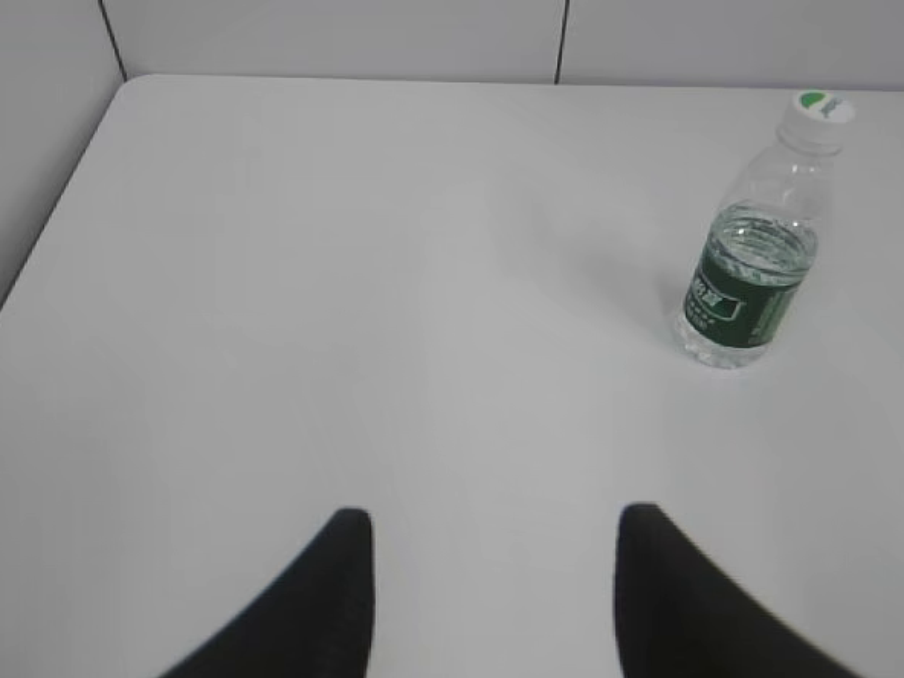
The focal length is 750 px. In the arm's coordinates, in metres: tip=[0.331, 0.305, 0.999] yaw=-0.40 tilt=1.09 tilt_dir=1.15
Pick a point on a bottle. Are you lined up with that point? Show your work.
Bottle: pixel (747, 284)
Spot straight below the gripper: below the image
Error right in the image ≈ 0.158 m
Error up in the image ≈ 0.255 m
Image right, in the arm's axes = (cos(yaw), sin(yaw)) = (cos(-0.40), sin(-0.40)) = (0.921, -0.389)
Image up, in the arm's axes = (-sin(yaw), cos(yaw)) = (0.389, 0.921)
Move = error right × image right + error up × image up = 0.158 × (0.921, -0.389) + 0.255 × (0.389, 0.921) = (0.245, 0.173) m
Goal = tip + move = (0.331, 0.305) + (0.245, 0.173) = (0.576, 0.478) m
Distance to move = √(0.245² + 0.173²) = 0.300 m
Lined up (within 0.02 m)? 0.300 ≥ 0.02, so no
